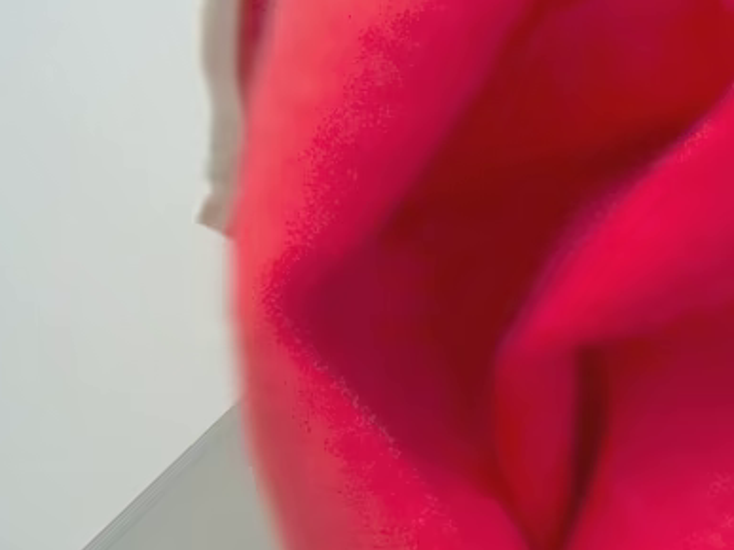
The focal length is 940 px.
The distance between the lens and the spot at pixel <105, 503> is 80.3 centimeters.
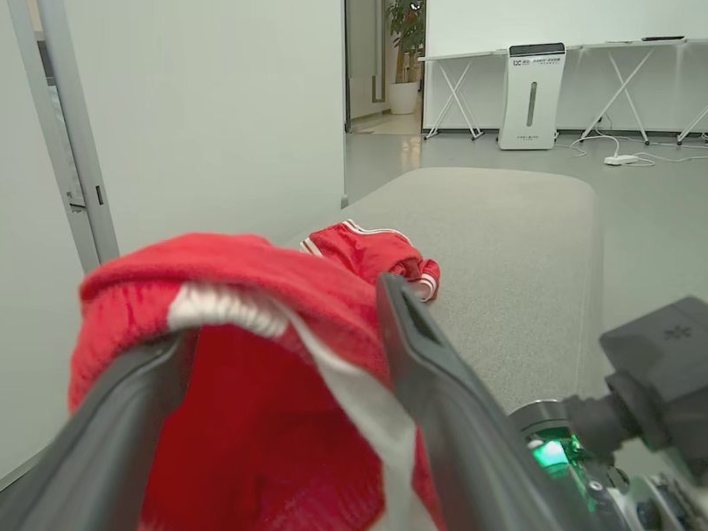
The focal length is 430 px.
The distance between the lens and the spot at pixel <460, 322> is 54.6 centimeters.
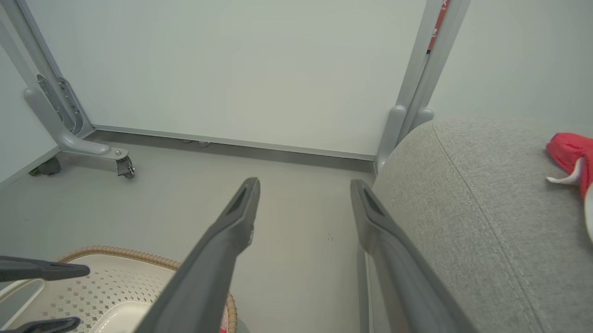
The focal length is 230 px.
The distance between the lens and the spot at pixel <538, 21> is 41.3 centimeters.
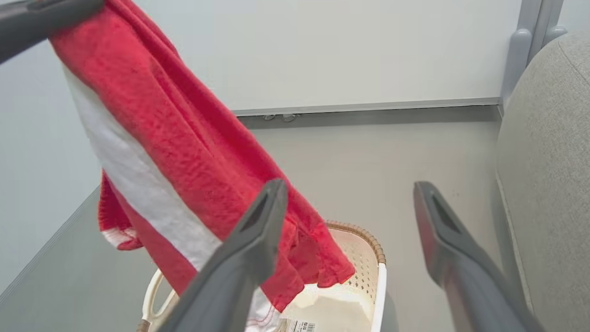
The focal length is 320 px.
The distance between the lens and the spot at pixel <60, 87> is 71.7 centimeters.
